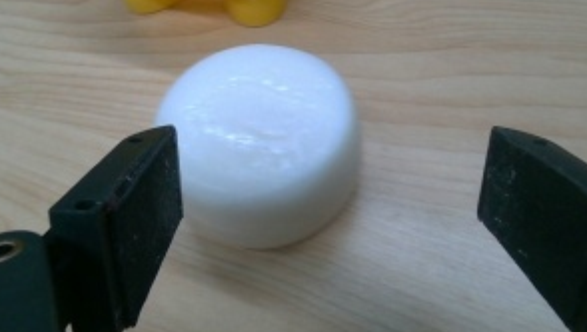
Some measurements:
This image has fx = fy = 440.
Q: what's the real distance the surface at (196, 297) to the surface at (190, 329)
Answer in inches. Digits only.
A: 0.4
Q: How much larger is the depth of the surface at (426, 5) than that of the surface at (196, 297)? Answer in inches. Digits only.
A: 2.3
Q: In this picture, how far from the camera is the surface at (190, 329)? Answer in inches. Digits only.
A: 5.4
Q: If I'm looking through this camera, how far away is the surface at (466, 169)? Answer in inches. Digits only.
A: 6.1
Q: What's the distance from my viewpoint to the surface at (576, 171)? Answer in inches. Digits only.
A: 3.0
